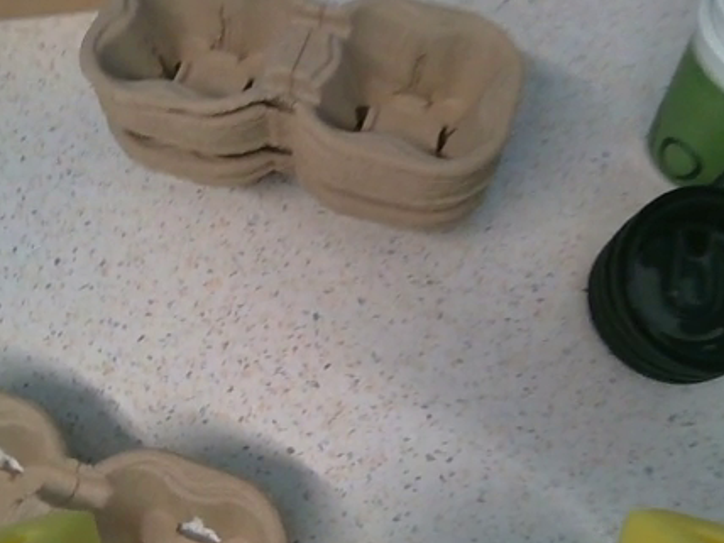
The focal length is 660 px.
The surface at (58, 301) appears at a camera distance of 0.369 meters.
Of the surface at (657, 176) and the surface at (330, 372), the more remote from the camera is the surface at (657, 176).
Judging by eye, the surface at (677, 312) is 0.328 meters from the camera.
The distance from the camera to the surface at (286, 58) is 0.322 meters.
In camera coordinates, the surface at (569, 320) has a depth of 0.367 meters.
Seen from the camera, the surface at (570, 488) lies at a depth of 0.328 meters.
